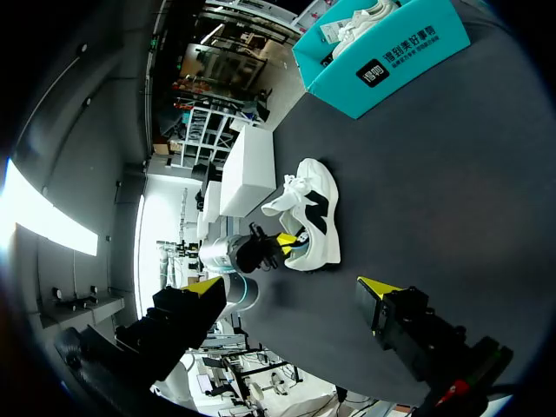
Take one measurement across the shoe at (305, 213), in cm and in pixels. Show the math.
Physical span ~ 23.4 cm
Edges: (289, 175), (327, 262)
Apparent span = sqrt((327 - 289)**2 + (262 - 175)**2) = 95 px
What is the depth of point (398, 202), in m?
0.30
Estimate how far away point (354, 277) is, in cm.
36.1
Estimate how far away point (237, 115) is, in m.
3.07
